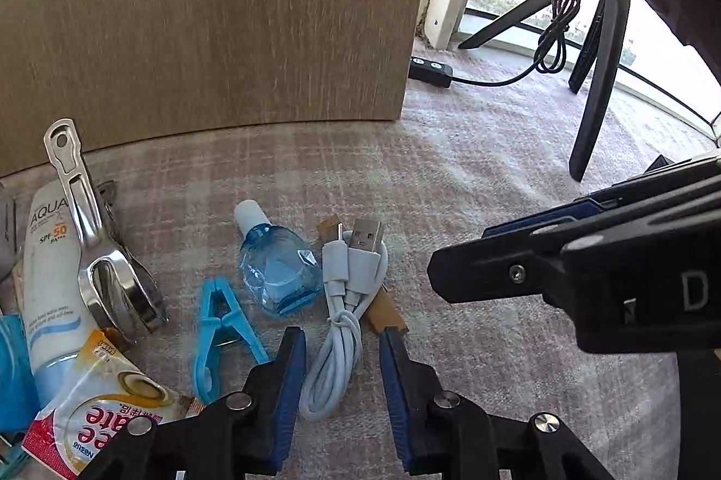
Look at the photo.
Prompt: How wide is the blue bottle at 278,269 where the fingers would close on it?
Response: 2.9 cm or so.

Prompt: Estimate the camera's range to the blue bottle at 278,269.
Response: Looks like 13.1 cm.

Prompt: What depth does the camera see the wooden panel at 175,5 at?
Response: The camera is 11.7 cm from the wooden panel at 175,5.

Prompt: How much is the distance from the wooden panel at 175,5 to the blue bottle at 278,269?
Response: I get 14.1 cm.

